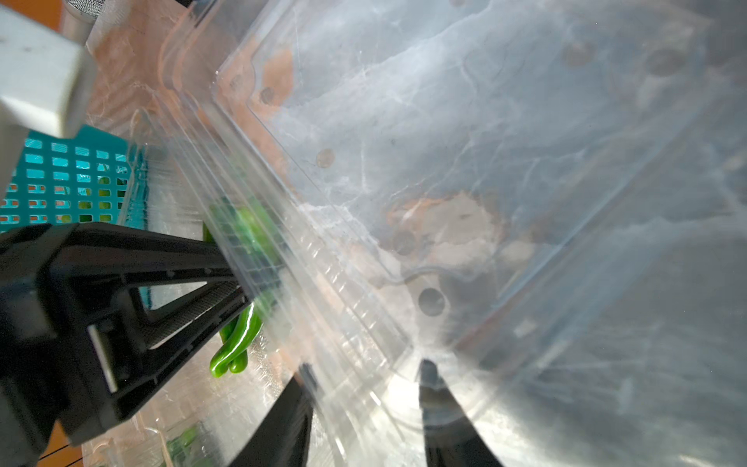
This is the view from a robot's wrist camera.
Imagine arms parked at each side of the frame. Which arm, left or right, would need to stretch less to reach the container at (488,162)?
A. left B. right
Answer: B. right
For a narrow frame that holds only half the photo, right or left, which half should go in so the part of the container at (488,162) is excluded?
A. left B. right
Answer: A. left
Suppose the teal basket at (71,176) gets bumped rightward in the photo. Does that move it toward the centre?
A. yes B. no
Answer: A. yes
